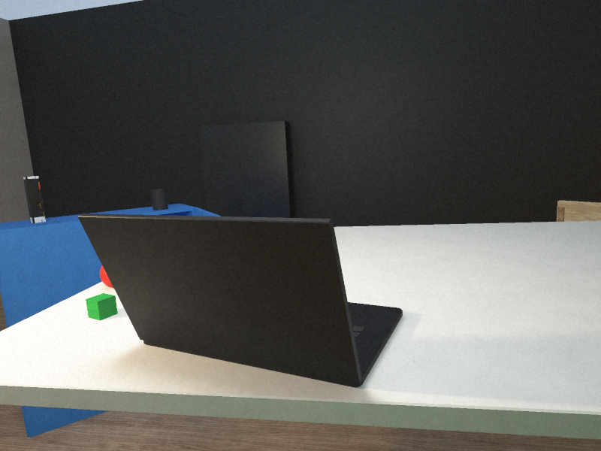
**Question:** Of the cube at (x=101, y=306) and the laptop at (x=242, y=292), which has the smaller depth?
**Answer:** laptop

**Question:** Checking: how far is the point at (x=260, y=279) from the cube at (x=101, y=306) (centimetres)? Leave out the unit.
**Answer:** 41

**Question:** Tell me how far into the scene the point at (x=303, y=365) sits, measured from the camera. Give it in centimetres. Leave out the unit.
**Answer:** 48

